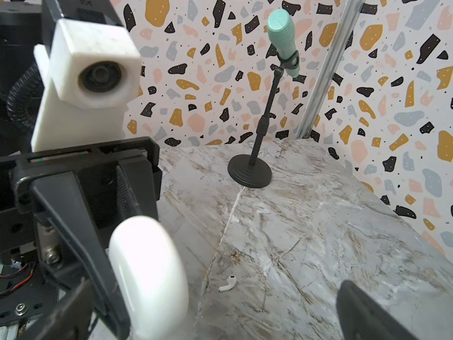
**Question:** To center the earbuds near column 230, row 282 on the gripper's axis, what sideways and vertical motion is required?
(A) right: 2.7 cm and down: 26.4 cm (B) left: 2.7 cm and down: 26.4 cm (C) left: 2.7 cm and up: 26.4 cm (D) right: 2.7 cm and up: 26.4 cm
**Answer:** A

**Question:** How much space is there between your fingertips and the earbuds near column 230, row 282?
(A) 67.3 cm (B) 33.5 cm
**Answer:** B

